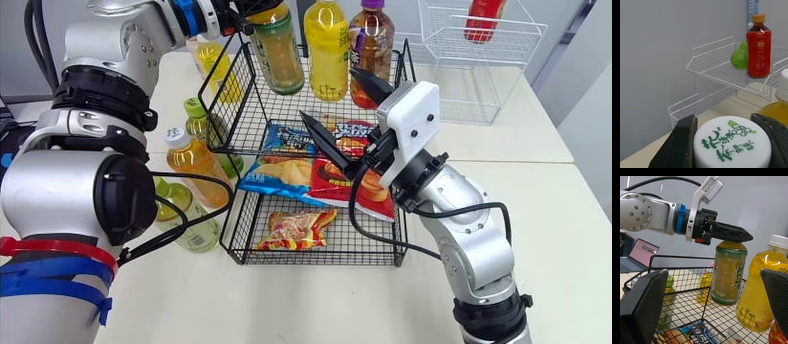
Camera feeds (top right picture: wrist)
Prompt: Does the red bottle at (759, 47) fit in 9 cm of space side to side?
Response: Yes

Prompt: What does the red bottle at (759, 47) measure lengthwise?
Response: 12.8 cm

